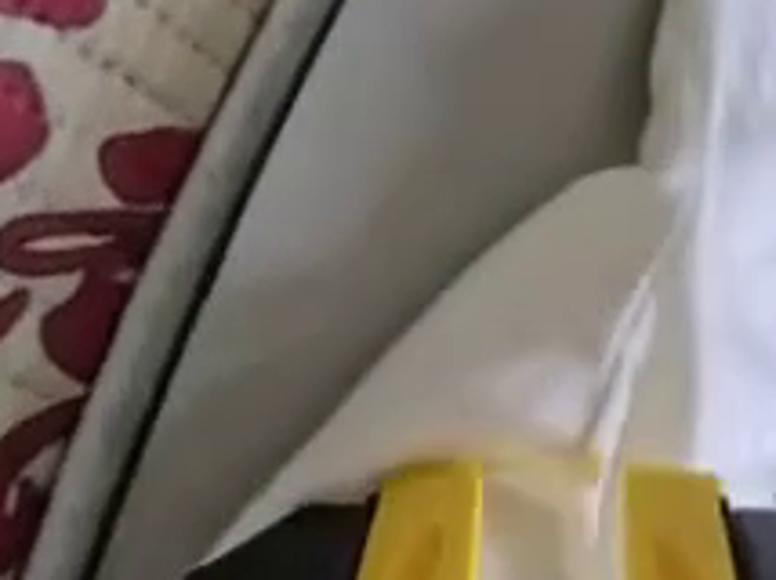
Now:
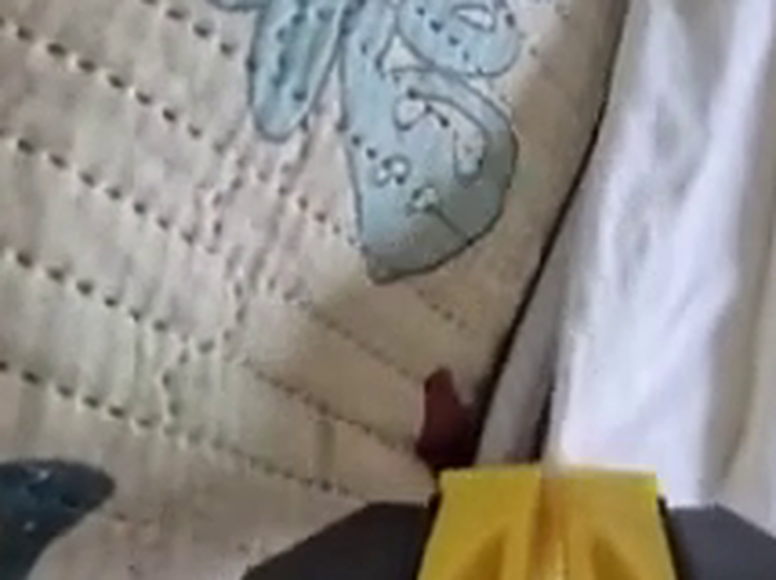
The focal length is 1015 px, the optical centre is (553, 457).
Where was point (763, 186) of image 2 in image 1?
out of view
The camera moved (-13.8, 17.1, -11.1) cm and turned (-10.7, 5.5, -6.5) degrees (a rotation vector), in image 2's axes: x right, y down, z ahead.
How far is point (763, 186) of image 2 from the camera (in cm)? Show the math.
Match in image 1: out of view, so can't triangulate
Depth ~ 24.3 cm
